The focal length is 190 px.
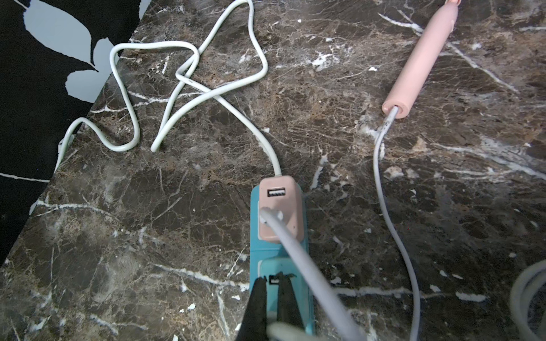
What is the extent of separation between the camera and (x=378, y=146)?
0.189m

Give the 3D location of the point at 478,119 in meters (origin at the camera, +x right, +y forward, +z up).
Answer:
(0.196, 0.179, 0.049)

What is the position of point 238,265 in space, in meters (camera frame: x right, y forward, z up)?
(-0.031, 0.188, -0.083)

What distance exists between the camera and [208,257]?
197 mm

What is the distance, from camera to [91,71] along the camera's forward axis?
387 mm

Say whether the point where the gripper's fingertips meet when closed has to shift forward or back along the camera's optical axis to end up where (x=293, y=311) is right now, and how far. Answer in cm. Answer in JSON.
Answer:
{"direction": "back", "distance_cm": 2.5}

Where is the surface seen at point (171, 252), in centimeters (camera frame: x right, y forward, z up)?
(-10.8, 20.8, -7.9)

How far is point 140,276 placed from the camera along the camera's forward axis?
20.8 centimetres

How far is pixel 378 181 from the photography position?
0.180 metres

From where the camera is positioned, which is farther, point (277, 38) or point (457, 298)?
point (277, 38)

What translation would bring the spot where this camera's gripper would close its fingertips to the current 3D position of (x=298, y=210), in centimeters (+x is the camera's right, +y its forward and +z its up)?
(1.7, 2.4, 3.0)

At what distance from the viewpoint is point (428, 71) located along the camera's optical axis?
0.617 ft

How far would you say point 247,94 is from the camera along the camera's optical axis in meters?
0.249

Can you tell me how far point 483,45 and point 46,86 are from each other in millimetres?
627

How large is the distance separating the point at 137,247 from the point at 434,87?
0.361 meters

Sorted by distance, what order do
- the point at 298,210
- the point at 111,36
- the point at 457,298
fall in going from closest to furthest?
the point at 298,210, the point at 457,298, the point at 111,36

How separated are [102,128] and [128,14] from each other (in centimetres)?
31.2

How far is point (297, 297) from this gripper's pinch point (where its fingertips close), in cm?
3.3

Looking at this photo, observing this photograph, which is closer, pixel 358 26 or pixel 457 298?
pixel 457 298

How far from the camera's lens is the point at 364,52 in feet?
0.751

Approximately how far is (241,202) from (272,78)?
0.154 metres

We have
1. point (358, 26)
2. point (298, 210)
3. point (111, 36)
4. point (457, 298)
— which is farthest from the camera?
point (111, 36)

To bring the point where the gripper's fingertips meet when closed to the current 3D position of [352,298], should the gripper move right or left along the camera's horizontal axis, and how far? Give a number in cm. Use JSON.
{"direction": "right", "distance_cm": 6.8}

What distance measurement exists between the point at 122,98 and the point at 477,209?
45.3cm

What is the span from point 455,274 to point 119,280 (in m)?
0.321

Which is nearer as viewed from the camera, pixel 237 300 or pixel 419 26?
pixel 237 300

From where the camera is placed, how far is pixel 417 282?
15.1cm
